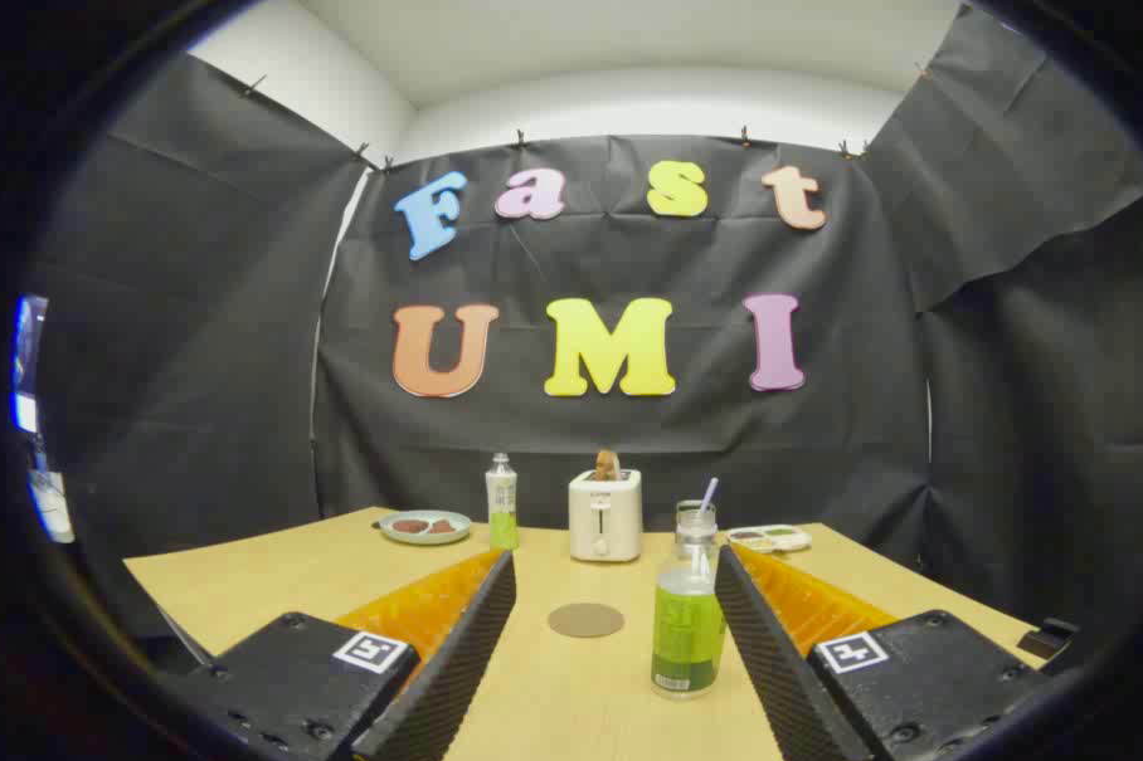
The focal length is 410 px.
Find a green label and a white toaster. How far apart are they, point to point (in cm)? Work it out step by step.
Green label: at (689, 619), depth: about 24.8 cm
White toaster: at (606, 517), depth: about 65.4 cm
Difference in the image plane: about 9.3 cm
Depth difference = 65.4 - 24.8 = 40.6 cm
Distance = sqrt(difference in the image plane^2 + depth difference^2) = sqrt(9.3^2 + 40.6^2) = 41.7 cm
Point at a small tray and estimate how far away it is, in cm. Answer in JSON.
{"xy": [769, 541], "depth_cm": 66.4}
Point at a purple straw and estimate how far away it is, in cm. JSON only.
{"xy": [710, 492], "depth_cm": 79.2}
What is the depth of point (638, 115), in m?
1.24
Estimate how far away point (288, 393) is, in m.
0.91
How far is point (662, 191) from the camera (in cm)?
110.2
